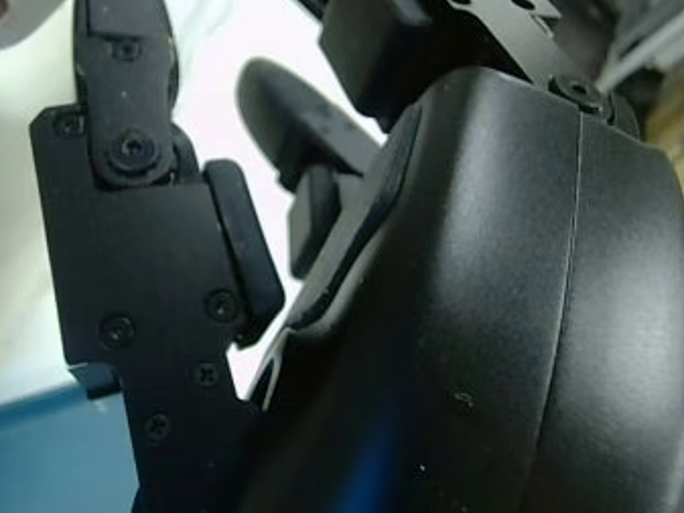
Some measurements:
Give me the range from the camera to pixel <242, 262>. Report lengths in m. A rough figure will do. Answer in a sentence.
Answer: Its depth is about 0.08 metres.
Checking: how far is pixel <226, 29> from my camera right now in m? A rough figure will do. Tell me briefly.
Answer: 0.45 metres, roughly.
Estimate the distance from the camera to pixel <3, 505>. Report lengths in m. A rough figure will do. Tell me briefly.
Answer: Maybe 0.22 metres.
